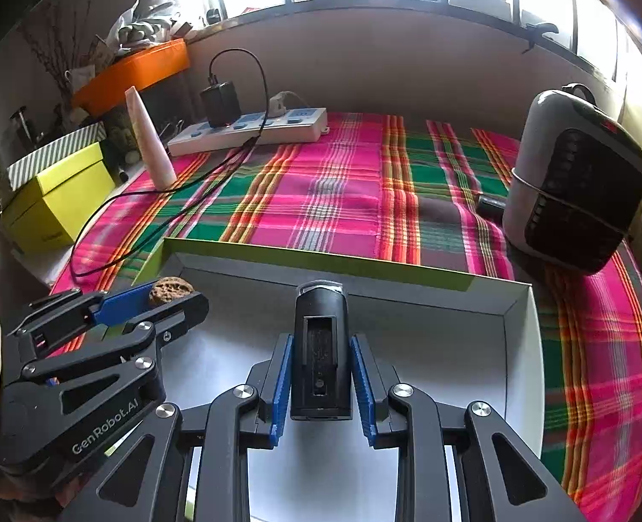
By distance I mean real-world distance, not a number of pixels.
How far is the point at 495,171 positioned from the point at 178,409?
1.141 ft

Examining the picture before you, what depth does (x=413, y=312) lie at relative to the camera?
0.14 meters

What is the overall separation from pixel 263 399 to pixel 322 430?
0.191ft

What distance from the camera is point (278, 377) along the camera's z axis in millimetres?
87

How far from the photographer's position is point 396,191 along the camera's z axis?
0.22m

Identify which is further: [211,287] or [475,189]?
[475,189]

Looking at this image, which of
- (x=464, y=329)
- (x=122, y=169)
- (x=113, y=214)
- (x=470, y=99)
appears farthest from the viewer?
(x=122, y=169)

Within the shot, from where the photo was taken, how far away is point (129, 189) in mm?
318

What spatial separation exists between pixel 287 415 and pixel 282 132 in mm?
308

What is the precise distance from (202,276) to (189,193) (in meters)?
0.14

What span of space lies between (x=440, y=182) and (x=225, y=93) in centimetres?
31.2

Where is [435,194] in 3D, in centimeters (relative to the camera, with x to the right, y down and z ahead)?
(10.5, -6.2, 22.0)

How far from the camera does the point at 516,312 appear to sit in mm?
118

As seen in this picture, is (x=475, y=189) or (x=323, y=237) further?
(x=475, y=189)

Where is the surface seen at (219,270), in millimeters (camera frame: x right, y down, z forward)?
(-72, 6, 175)

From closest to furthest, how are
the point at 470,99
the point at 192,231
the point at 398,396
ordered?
the point at 398,396 < the point at 192,231 < the point at 470,99

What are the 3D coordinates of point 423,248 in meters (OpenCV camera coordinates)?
(0.075, -0.010, 0.180)

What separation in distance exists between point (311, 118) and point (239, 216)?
177mm

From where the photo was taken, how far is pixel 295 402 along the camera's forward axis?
0.10m

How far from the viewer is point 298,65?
0.39 metres

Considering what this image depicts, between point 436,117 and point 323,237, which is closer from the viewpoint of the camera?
point 323,237

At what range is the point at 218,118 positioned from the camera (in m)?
0.33

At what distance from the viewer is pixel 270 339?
145 millimetres
